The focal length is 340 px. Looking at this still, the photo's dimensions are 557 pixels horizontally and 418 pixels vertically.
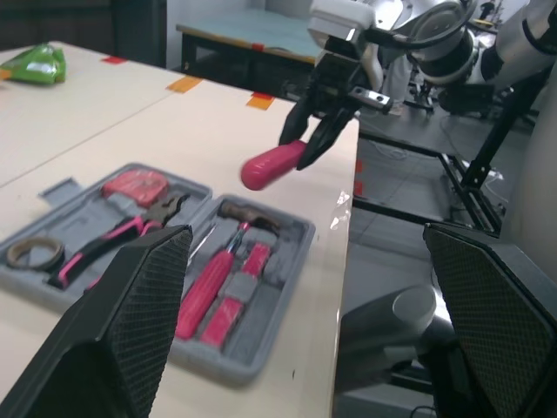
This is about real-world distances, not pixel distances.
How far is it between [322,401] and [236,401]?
6.0 centimetres

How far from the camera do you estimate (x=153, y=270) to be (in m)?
0.074

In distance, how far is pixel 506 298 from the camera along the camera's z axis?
6.7 centimetres

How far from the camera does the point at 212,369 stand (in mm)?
238

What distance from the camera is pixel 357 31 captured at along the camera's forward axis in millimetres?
264

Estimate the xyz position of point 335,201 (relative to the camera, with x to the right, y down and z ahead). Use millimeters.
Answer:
(76, -9, 462)

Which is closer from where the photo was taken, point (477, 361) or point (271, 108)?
point (477, 361)

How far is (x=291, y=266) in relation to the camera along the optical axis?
0.332 metres

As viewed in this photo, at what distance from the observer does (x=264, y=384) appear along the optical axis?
0.784ft

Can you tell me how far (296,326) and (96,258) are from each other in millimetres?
182

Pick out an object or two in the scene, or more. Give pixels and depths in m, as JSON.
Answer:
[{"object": "hammer", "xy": [205, 292], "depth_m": 0.276}]

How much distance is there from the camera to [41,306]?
0.258 metres

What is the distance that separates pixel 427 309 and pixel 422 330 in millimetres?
25

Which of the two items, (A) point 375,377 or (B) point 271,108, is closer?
(A) point 375,377

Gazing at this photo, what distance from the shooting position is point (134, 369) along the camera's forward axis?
0.211 ft

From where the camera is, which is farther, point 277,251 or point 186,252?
point 277,251

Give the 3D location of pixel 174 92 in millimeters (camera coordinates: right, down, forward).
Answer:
(-215, -237, 703)

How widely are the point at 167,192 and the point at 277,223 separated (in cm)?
13.3
